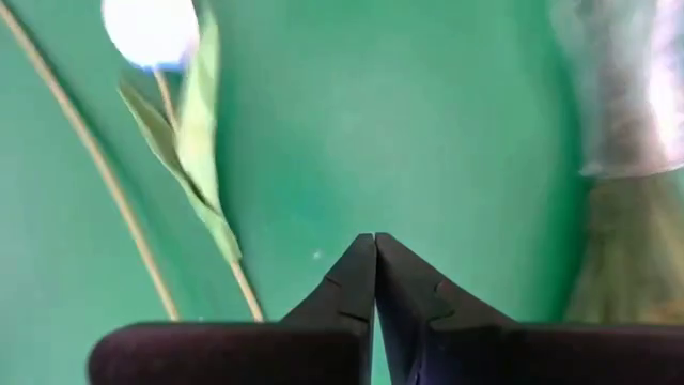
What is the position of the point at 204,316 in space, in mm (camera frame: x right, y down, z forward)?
(-78, 72, 198)

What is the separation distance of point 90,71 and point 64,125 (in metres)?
0.032

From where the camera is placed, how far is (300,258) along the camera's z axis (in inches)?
7.97

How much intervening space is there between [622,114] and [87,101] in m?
0.306

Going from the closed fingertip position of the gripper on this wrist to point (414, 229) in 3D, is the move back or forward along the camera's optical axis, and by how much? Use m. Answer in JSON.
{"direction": "forward", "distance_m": 0.101}

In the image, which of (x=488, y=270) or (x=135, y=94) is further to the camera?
(x=488, y=270)

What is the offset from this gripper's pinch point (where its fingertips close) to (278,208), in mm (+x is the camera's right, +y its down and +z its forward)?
(-46, -8, 90)

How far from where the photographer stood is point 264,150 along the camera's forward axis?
195 millimetres

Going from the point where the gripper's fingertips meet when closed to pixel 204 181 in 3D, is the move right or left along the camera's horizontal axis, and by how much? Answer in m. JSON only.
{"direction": "left", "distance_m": 0.080}

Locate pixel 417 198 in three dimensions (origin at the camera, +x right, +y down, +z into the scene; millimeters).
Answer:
(46, 5, 209)

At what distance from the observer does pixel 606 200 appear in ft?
0.716

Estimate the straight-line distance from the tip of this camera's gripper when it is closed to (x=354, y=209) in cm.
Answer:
9.5

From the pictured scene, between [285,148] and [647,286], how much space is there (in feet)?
0.744

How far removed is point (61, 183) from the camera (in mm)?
184

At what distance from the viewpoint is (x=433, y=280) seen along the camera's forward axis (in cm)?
7.3

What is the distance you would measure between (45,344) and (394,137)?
0.741 feet

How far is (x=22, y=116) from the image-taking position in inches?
7.05

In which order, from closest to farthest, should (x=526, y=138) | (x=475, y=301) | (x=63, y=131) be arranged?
(x=475, y=301) → (x=63, y=131) → (x=526, y=138)

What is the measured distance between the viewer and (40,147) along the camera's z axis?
181mm

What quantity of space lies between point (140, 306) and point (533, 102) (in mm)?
260

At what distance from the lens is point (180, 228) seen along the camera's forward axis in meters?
0.193

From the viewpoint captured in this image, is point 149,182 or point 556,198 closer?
point 149,182

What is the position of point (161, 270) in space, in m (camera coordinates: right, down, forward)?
(-0.100, 0.045, 0.193)

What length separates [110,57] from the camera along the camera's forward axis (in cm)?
18.2

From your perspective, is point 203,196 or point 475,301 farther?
point 203,196

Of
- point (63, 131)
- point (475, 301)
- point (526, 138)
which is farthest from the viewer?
point (526, 138)

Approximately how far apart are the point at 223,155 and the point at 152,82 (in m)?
0.053
